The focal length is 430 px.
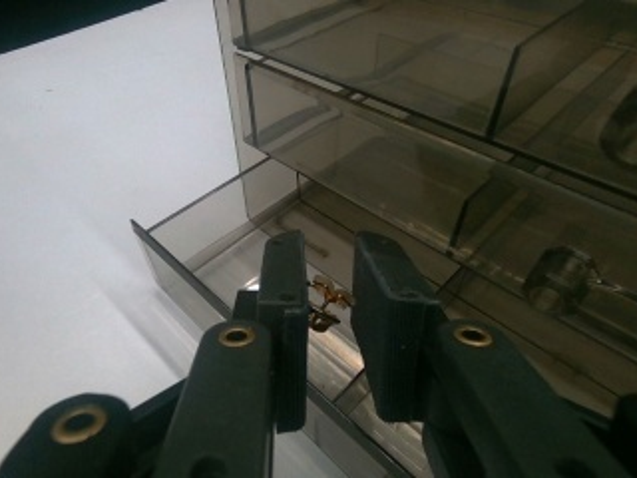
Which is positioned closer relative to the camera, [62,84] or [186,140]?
[186,140]

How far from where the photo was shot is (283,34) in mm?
110

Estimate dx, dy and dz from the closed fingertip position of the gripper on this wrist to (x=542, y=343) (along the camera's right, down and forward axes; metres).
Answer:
(0.061, 0.020, 0.009)

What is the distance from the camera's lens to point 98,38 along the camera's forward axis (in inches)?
12.66

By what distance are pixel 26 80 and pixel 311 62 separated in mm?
261

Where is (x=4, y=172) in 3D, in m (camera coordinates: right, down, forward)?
(-0.155, -0.033, 0.200)

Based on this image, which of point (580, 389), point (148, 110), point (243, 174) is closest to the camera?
point (580, 389)

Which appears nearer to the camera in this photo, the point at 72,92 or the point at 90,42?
the point at 72,92

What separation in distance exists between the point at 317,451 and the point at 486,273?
0.203 ft

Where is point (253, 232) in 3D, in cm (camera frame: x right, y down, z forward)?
(-2.6, -0.3, 16.7)

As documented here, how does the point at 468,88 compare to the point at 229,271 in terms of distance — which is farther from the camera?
the point at 229,271

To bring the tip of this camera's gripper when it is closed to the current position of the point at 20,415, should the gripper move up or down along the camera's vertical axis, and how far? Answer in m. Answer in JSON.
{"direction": "down", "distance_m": 0.042}

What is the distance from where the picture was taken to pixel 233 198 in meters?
0.148

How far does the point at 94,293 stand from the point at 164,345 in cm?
3.7

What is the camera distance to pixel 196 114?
0.784ft

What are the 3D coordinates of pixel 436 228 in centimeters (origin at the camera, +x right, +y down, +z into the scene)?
(2.9, -0.3, 10.9)

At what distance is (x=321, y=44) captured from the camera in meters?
0.104

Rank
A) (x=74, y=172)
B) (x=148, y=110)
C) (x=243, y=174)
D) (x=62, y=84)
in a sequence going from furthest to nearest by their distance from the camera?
(x=62, y=84) > (x=148, y=110) > (x=74, y=172) > (x=243, y=174)

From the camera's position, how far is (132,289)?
5.89 inches

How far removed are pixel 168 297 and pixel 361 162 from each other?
0.272ft

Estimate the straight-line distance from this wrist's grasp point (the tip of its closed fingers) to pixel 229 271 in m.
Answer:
0.053

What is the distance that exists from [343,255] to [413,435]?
0.210ft

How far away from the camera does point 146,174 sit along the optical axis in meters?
0.198

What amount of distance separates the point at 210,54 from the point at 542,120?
27.0cm

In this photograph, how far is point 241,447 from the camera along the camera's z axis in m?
0.036

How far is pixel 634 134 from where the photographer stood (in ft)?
0.224

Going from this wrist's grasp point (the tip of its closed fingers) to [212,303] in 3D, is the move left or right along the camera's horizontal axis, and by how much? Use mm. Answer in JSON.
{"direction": "left", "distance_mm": 26}
